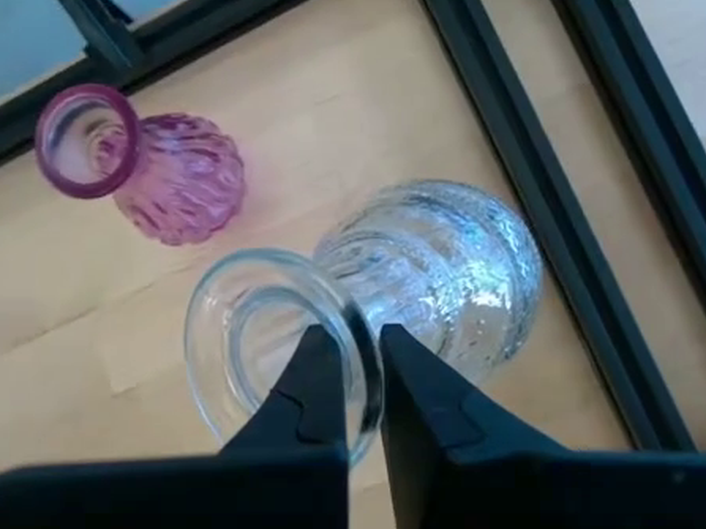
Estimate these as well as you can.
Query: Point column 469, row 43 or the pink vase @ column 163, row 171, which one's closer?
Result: pink vase @ column 163, row 171
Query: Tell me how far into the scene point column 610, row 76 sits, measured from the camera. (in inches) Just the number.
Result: 9.9
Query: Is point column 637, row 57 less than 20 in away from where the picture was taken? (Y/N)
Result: Y.
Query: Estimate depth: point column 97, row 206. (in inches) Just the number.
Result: 11.1
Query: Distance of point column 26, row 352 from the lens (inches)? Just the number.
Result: 11.2
